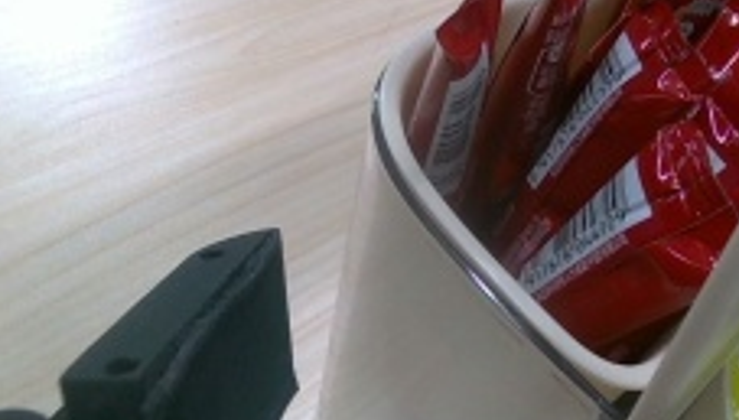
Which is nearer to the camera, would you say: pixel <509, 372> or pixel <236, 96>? Pixel <509, 372>
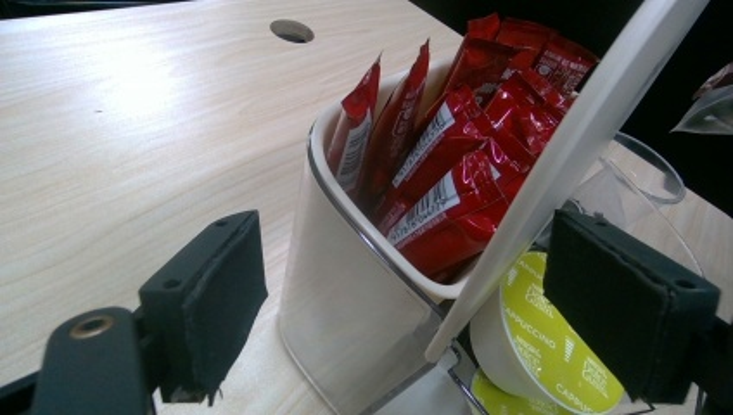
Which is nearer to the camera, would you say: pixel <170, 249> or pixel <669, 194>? Pixel <170, 249>
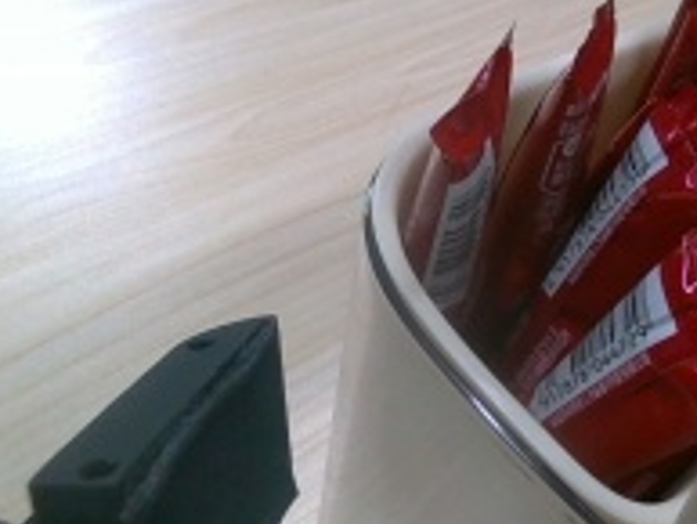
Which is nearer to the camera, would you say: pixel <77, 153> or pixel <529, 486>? Pixel <529, 486>
